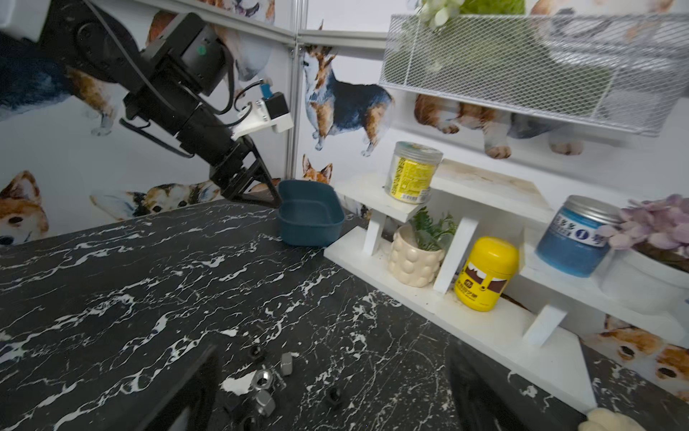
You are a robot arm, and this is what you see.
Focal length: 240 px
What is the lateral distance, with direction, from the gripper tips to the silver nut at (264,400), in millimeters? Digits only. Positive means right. -79
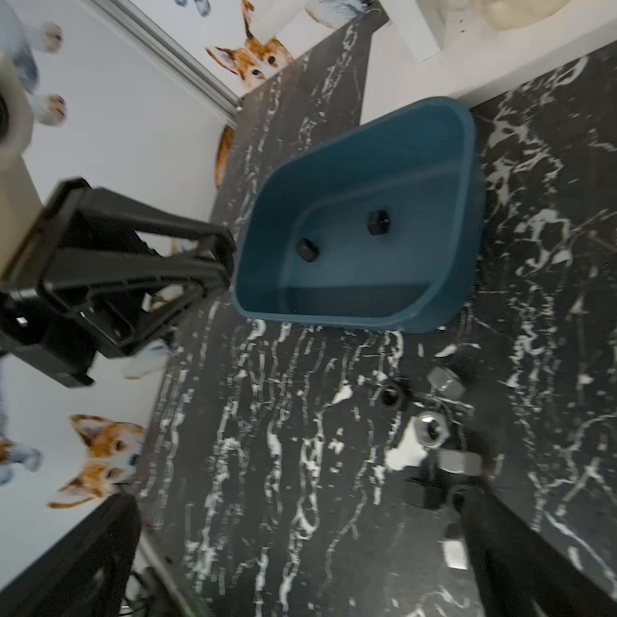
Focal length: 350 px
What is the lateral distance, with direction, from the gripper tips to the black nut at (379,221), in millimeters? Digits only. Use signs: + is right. 70
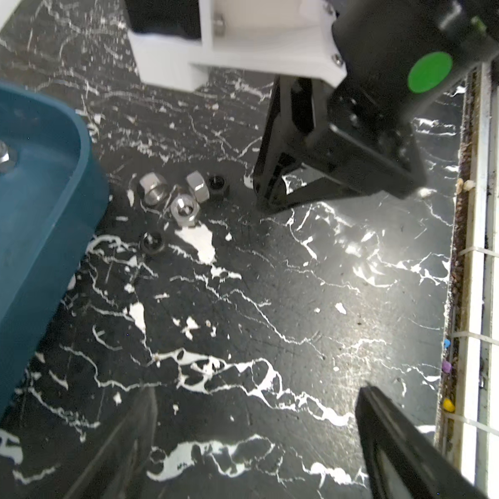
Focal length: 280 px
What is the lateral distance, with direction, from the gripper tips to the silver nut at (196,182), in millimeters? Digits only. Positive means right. -52
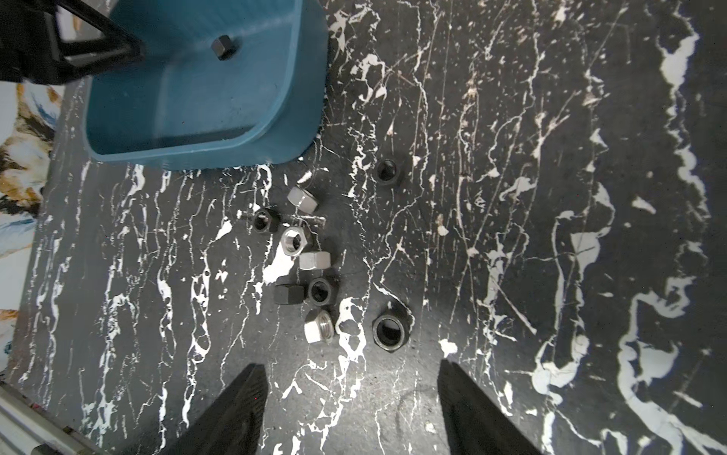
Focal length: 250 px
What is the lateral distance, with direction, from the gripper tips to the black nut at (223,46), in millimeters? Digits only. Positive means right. -141
